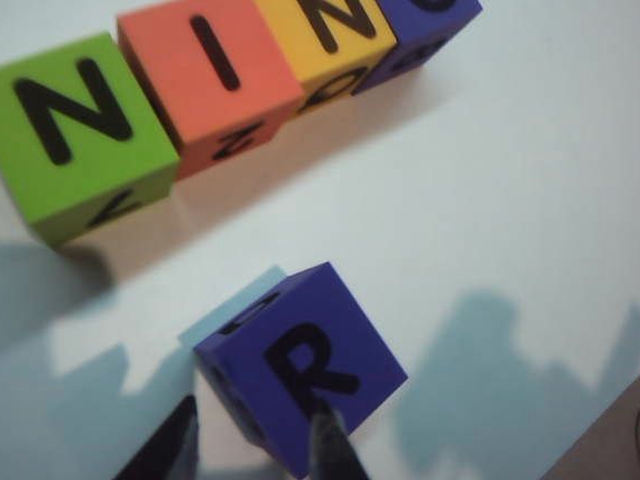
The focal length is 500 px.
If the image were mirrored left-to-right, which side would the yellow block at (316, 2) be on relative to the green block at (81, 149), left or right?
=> left
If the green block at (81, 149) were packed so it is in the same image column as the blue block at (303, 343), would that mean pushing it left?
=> no
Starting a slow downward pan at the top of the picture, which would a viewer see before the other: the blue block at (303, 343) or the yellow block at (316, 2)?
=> the yellow block
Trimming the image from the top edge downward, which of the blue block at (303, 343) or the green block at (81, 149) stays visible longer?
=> the blue block
